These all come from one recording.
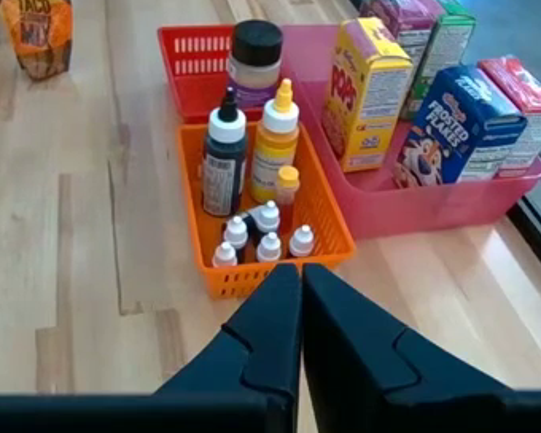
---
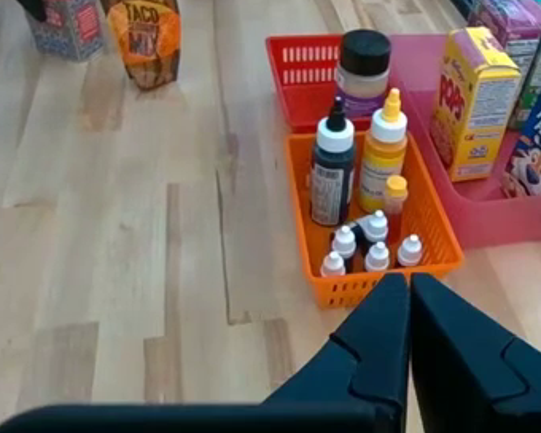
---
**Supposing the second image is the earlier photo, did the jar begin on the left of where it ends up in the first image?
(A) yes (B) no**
(B)

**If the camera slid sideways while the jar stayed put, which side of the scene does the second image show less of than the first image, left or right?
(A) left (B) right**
(B)

